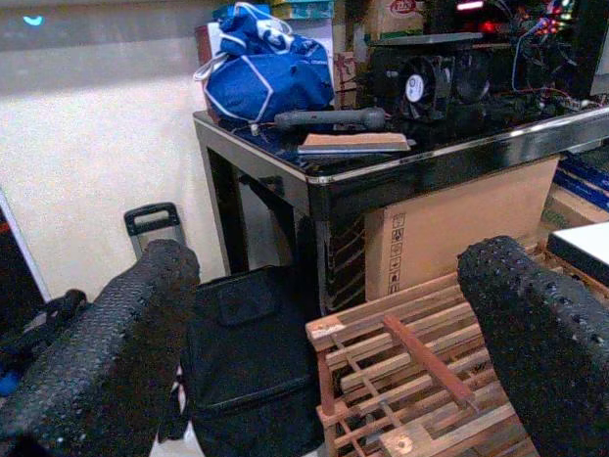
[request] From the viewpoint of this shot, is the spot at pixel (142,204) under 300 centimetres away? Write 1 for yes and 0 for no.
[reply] 1
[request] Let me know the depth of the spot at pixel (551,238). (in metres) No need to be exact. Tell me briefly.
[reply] In camera coordinates, the spot at pixel (551,238) has a depth of 0.32 metres.
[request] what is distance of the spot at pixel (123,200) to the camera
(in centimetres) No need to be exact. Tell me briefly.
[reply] The estimated depth of the spot at pixel (123,200) from the camera is 108 centimetres.
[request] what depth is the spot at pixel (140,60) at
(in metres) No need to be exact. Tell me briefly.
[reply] The distance between the lens and the spot at pixel (140,60) is 0.99 metres.
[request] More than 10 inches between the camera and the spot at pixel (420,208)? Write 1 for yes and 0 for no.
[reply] 1
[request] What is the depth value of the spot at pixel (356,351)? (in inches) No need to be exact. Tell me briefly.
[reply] The depth of the spot at pixel (356,351) is 21 inches.
